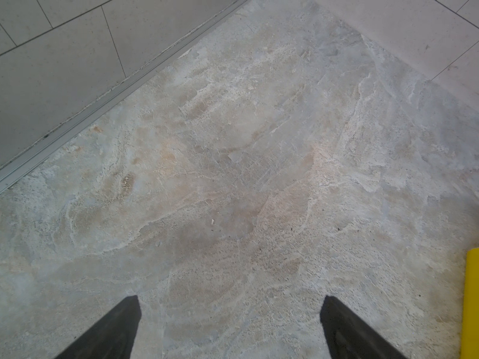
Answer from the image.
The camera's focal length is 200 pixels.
**Should the end effector go left or right so it's aligned with the rail near x=46, y=140? Use a full sentence.**
To center on the rail near x=46, y=140, the arm must translate left.

**How far in front of the tool tip does the rail near x=46, y=140 sit along the tool axis, ignoring sideways offset? Use a full sentence.**
Looking down the gripper's axis, the fingertips are behind the rail near x=46, y=140 by 14.7 cm.

**Which vertical adjustment, up or down in the camera picture, aims the jaws straight at the rail near x=46, y=140? Use a full sentence.**
In my own camera frame, to point at the rail near x=46, y=140 I have to go up.

